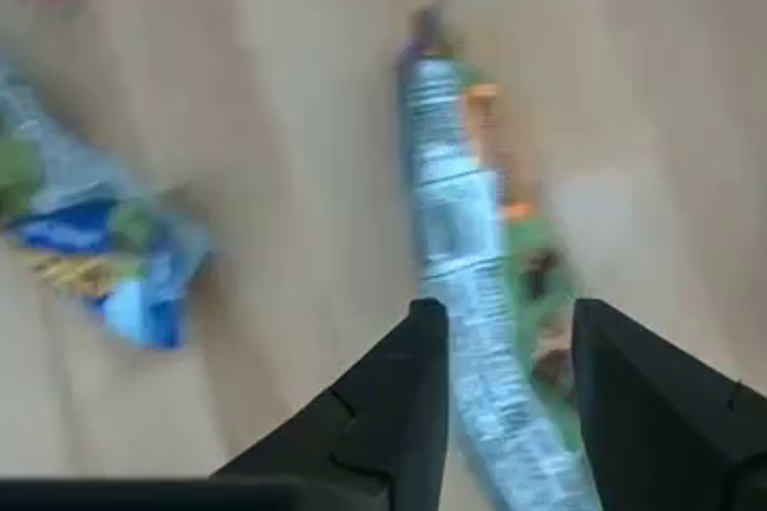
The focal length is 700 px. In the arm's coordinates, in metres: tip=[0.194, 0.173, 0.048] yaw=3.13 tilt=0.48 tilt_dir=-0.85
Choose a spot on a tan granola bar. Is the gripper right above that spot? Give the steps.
Tan granola bar: pixel (484, 361)
Spot straight below the gripper: (583, 294)
Error right in the image: about -0.017 m
Error up in the image: about -0.011 m
Image right, in the arm's axes = (cos(yaw), sin(yaw)) = (cos(3.13), sin(3.13)) = (-1.000, 0.012)
Image up, in the arm's axes = (-sin(yaw), cos(yaw)) = (-0.012, -1.000)
Move = error right * image right + error up * image up = -0.017 * (-1.000, 0.012) + (-0.011) * (-0.012, -1.000) = (0.017, 0.011) m
Goal = tip + move = (0.194, 0.173) + (0.017, 0.011) = (0.211, 0.184) m
Length of the move = sqrt(0.017^2 + 0.011^2) = 0.02025 m
Lined up (within 0.02 m)? 0.02025 >= 0.02, so no
